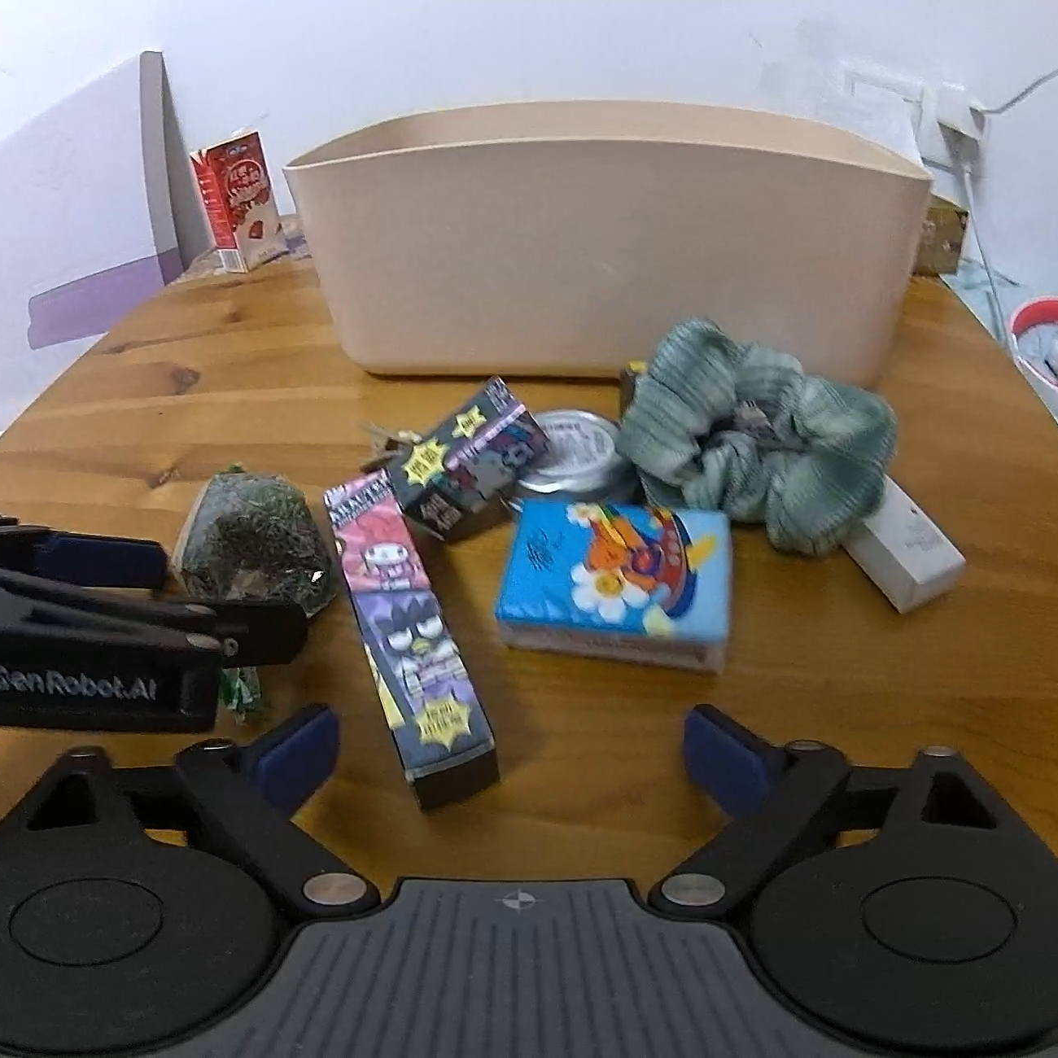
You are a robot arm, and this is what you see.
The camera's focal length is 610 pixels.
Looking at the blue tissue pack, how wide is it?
2.5 inches

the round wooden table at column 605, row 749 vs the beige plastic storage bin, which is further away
The beige plastic storage bin

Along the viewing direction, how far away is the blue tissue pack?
6.6 inches

